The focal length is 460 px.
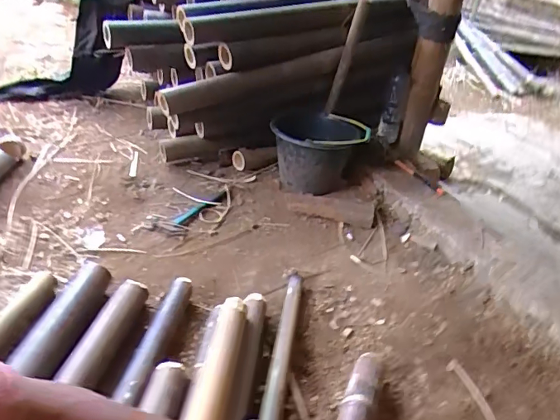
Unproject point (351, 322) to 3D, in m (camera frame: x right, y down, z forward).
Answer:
(0.167, 0.263, 1.064)

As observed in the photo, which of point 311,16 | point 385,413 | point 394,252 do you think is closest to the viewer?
point 385,413

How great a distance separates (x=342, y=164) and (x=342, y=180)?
3.35 inches

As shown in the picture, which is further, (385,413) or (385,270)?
(385,270)

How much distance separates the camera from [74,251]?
1167 mm

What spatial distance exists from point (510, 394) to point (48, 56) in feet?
7.276

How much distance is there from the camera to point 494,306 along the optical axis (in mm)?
1137

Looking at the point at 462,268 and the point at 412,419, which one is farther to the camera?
the point at 462,268

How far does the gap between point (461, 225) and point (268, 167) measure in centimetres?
64.1

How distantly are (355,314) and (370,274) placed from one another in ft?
0.548

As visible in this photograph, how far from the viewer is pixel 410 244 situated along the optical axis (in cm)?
134.8

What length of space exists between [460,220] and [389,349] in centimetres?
55.7

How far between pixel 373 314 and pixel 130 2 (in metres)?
1.252

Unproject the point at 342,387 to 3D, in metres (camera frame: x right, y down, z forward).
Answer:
(0.128, 0.359, 0.925)

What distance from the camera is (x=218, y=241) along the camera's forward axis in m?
1.267

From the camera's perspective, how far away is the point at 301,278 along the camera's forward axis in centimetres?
117.3

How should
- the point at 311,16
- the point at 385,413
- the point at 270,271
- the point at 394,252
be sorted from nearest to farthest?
the point at 385,413 < the point at 270,271 < the point at 394,252 < the point at 311,16

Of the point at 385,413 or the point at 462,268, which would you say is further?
the point at 462,268

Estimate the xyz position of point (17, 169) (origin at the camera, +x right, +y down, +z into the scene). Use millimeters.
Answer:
(-755, -118, 1401)

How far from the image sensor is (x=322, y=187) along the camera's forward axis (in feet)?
4.981

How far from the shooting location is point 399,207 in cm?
146.6

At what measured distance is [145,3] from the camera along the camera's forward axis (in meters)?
1.517

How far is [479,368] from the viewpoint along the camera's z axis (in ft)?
3.206
